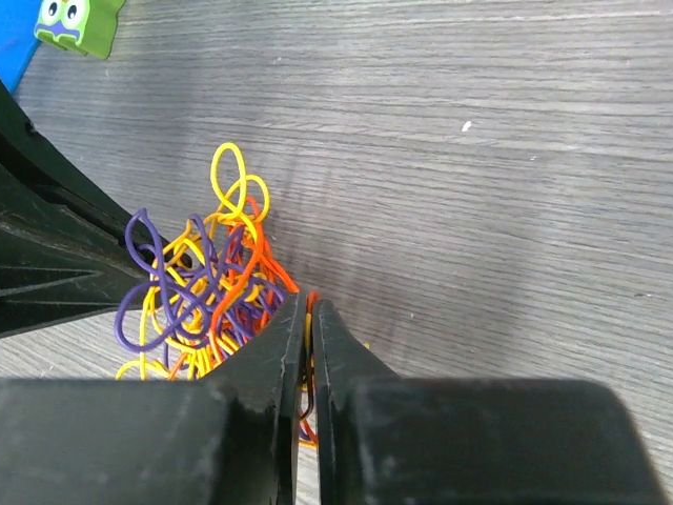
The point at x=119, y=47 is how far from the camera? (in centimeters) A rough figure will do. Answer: Close to 26 cm.
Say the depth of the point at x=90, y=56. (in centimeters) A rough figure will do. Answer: About 27 cm.
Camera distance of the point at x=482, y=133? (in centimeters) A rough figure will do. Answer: 17 cm, roughly.
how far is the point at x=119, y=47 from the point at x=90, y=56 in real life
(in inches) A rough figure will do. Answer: Somewhere around 1 in.
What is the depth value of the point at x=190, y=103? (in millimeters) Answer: Maybe 229 mm.
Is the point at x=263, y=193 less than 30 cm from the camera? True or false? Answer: true
